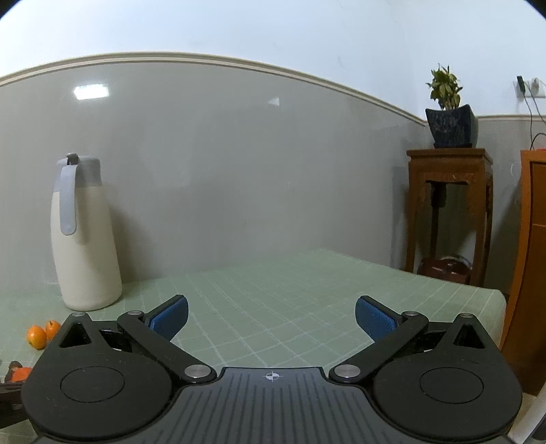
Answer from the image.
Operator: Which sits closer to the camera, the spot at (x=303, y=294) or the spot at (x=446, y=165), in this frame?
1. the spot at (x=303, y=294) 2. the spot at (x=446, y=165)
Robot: 1.
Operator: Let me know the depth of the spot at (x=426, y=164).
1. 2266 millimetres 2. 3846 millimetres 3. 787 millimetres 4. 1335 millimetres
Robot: 3.
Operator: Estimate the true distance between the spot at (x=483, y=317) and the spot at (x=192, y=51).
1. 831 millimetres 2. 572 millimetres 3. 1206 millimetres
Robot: 1.
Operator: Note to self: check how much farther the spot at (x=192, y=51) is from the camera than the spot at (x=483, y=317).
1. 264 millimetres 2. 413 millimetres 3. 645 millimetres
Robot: 1.
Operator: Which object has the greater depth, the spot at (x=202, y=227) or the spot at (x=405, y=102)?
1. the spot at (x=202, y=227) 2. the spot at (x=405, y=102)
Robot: 2.
